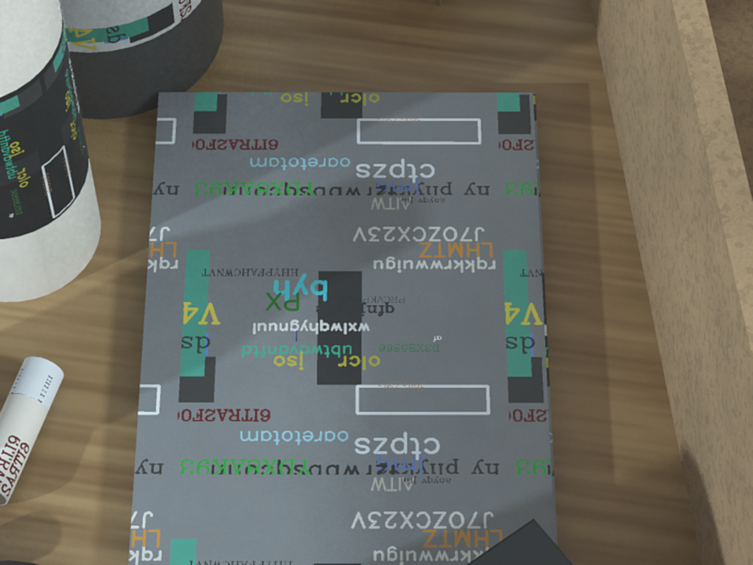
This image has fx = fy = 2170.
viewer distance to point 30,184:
28 inches
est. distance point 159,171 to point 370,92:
3 inches
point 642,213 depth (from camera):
30 inches
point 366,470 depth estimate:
28 inches
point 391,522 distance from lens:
28 inches
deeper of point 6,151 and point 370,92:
point 370,92
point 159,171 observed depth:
30 inches
